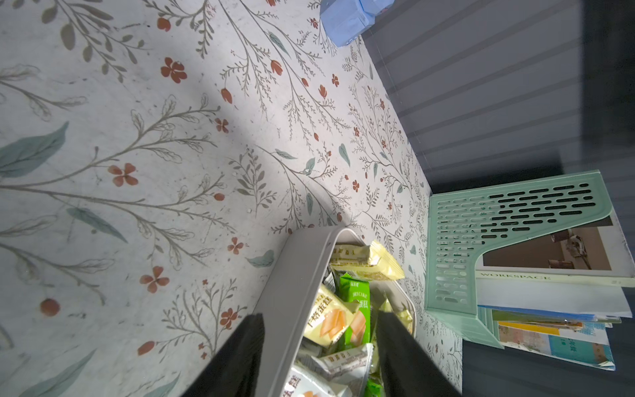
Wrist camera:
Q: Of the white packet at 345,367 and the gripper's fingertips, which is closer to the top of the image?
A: The gripper's fingertips.
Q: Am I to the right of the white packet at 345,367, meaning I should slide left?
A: No.
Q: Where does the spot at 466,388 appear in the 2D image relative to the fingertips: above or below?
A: Below.
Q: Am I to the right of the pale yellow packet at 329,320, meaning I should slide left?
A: No.
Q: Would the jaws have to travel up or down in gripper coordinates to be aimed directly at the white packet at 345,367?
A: Down.
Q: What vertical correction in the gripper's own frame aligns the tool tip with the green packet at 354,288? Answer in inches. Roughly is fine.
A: Down 4 inches.
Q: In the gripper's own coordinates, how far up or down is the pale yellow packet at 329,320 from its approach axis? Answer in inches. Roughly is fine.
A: Down 4 inches.
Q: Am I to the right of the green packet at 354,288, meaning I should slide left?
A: No.
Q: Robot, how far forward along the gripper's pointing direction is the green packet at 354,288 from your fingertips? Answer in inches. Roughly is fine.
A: ~4 inches.
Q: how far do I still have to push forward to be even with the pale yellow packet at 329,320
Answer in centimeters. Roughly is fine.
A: ~7 centimeters.
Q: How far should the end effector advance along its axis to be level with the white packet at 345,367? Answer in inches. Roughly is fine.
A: ~2 inches.
